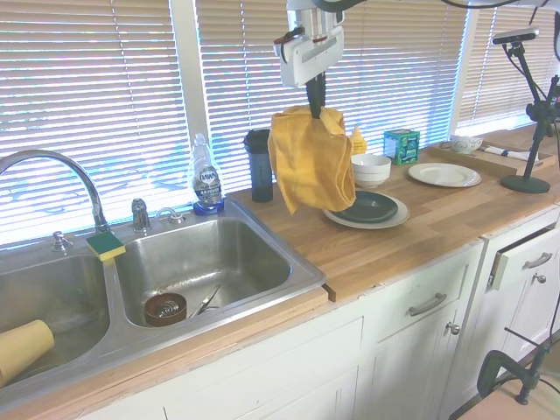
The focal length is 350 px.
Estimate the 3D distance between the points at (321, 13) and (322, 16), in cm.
0.5
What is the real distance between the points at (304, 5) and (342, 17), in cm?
11.9
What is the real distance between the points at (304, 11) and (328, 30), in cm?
6.0
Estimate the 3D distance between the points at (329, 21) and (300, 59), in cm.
8.8
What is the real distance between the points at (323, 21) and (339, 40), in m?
0.117
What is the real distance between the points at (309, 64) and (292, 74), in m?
0.054
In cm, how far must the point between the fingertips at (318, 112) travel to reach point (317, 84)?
7.2
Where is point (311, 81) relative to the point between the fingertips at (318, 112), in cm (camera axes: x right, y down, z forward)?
-2.2, -4.7, -6.4
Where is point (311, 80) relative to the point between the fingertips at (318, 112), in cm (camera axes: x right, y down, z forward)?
-2.2, -4.7, -6.7
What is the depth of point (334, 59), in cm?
75.1
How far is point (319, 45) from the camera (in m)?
0.697
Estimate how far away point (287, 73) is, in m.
0.660
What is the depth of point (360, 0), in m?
0.520
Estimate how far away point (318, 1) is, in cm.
53.6
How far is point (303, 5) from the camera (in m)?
0.625
